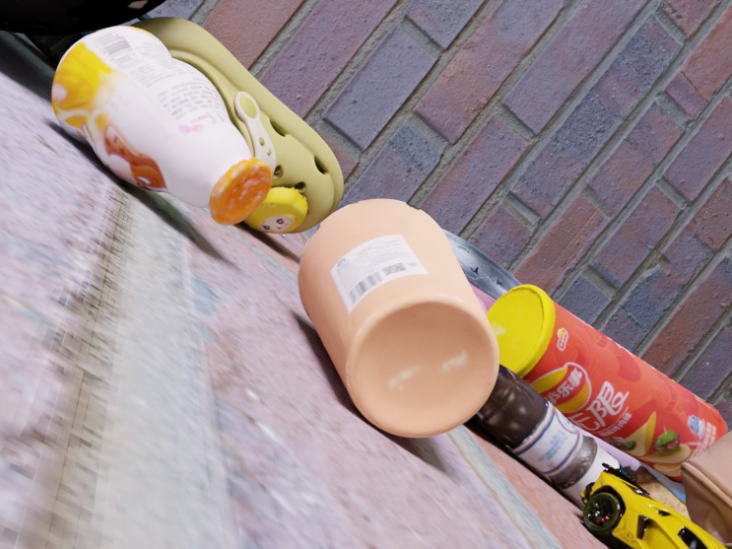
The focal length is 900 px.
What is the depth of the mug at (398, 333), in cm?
38.9
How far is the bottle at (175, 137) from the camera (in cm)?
42.5
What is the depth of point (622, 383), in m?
0.630
